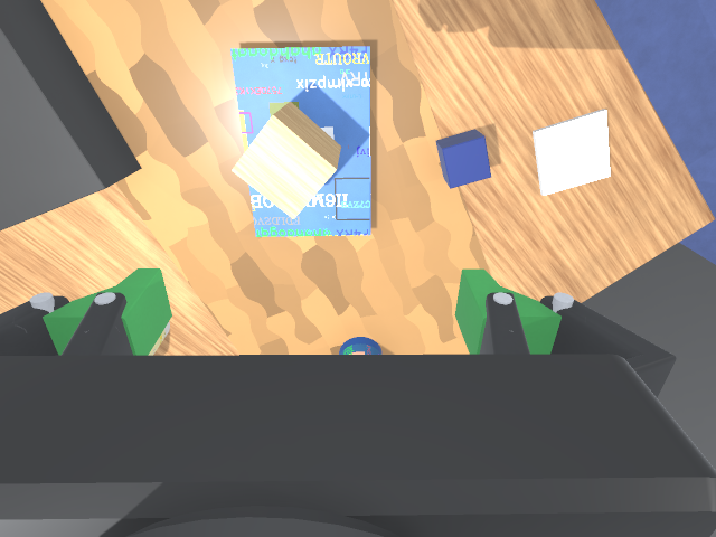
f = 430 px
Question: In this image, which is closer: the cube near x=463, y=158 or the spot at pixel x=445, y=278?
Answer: The cube near x=463, y=158.

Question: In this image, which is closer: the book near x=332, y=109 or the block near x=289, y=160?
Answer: The block.

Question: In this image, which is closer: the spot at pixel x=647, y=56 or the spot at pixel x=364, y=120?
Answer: The spot at pixel x=364, y=120.

